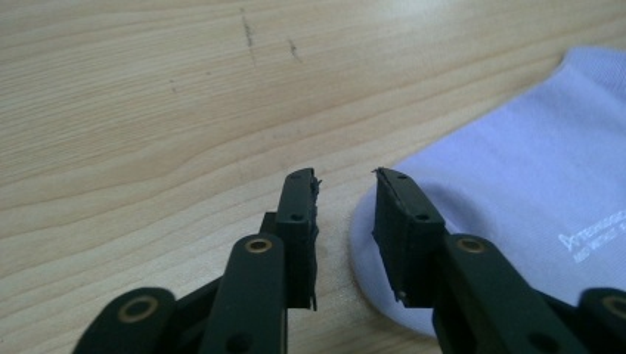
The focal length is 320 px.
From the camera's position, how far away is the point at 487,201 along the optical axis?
115mm

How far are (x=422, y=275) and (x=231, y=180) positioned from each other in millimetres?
90

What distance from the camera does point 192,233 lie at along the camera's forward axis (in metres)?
0.131

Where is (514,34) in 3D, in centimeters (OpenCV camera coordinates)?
(10.3, -7.3, 16.3)

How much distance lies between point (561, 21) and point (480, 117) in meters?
0.078

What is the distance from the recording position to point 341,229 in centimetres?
12.8

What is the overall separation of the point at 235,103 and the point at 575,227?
0.151 meters

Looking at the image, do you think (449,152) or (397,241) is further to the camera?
(449,152)

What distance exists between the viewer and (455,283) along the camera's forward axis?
2.51 inches

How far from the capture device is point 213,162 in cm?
14.2

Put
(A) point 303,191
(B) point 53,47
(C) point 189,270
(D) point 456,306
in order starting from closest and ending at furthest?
(D) point 456,306
(A) point 303,191
(C) point 189,270
(B) point 53,47

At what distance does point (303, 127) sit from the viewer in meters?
0.147

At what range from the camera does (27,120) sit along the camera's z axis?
0.156m

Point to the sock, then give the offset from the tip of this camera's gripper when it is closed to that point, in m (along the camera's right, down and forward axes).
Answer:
(517, 199), offset (0.072, 0.002, 0.014)

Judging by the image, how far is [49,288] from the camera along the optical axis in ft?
0.410

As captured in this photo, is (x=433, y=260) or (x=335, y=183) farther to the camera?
(x=335, y=183)

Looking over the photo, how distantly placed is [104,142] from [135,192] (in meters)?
0.033

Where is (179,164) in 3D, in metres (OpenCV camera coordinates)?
(-0.060, -0.006, 0.143)
